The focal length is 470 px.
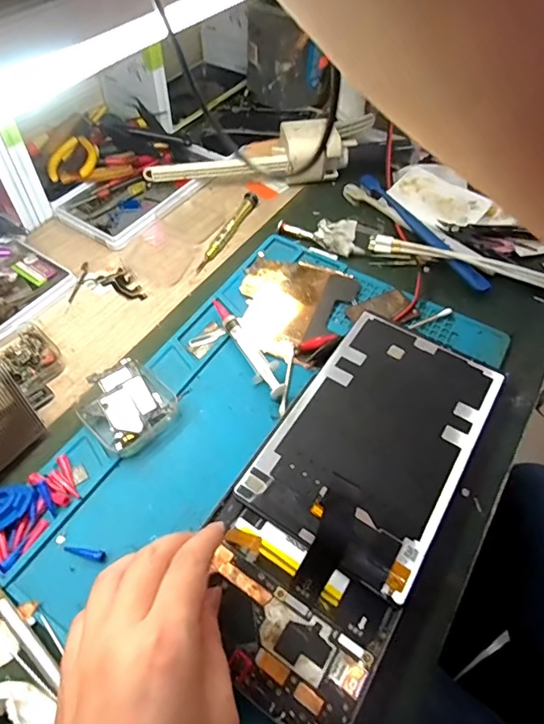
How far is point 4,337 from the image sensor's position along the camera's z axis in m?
0.397

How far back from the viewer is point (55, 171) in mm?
494

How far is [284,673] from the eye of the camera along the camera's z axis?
0.868 ft

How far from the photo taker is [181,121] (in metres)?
0.626

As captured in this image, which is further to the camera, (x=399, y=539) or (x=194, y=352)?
(x=194, y=352)

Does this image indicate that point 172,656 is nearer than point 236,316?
Yes

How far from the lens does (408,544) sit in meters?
0.302

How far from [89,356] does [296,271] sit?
0.679ft

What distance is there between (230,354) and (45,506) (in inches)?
7.08

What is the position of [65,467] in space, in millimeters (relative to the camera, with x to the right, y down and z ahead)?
(-148, 75, 328)

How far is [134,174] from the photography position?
1.741ft

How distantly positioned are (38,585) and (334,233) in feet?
1.290

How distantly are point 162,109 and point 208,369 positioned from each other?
365 millimetres

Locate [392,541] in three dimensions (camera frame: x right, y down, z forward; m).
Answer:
(0.076, 0.114, 0.303)

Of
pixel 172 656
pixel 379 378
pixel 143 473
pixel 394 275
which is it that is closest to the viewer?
pixel 172 656

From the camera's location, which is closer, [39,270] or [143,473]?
[143,473]

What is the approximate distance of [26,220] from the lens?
471mm

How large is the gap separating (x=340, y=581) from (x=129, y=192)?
0.463 metres

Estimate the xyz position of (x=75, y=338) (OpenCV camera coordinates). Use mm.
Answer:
(-176, -21, 409)

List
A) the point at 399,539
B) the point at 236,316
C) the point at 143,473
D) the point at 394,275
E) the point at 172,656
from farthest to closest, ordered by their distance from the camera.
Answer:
1. the point at 394,275
2. the point at 236,316
3. the point at 143,473
4. the point at 399,539
5. the point at 172,656

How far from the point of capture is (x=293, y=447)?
1.111ft

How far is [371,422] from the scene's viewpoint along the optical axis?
35.6 centimetres

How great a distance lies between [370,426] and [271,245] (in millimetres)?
219
